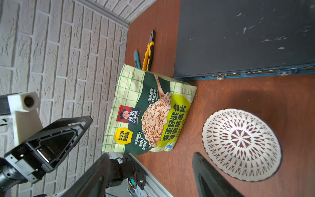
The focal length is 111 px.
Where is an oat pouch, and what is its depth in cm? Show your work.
Pixel: (149, 109)
Edges: (136, 154), (160, 74)
Size in pixels = sqrt((160 - 136)^2 + (154 - 74)^2) = 84 px
Physical size ≈ 20.6 cm
Distance from the camera = focal length * physical size / size in pixels = 111 * 20.6 / 84 = 27.2 cm
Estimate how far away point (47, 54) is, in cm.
54.5
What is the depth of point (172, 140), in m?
0.329
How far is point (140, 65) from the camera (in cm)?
57.5
